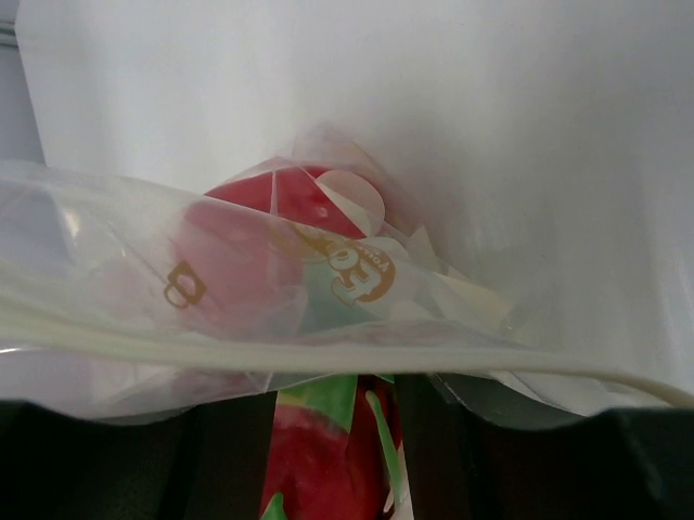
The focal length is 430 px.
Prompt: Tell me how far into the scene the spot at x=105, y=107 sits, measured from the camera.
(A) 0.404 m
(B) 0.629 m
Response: A

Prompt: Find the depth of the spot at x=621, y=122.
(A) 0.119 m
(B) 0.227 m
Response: A

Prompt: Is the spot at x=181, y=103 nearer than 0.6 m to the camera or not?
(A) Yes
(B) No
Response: A

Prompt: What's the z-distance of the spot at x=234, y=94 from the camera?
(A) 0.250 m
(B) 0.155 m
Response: A

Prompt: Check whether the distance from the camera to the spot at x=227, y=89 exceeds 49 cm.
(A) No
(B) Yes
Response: A

